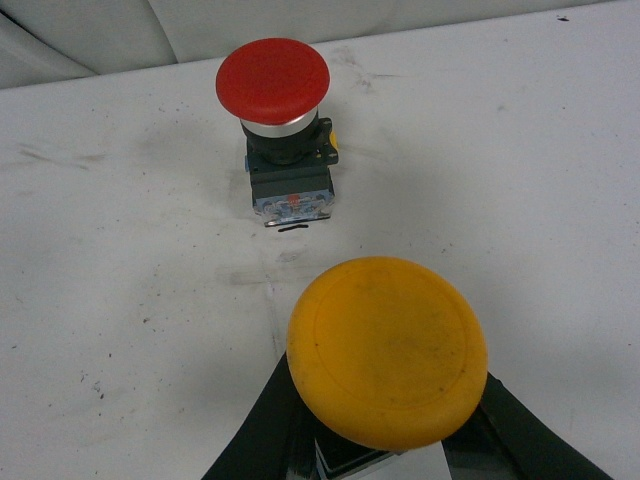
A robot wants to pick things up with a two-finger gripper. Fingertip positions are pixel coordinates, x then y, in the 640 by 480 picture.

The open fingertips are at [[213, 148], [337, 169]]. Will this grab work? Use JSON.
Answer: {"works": true}

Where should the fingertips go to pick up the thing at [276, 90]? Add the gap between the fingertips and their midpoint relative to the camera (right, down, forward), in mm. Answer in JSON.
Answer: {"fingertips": [[206, 145], [355, 122]], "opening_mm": 60, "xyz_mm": [-16, -44, 158]}

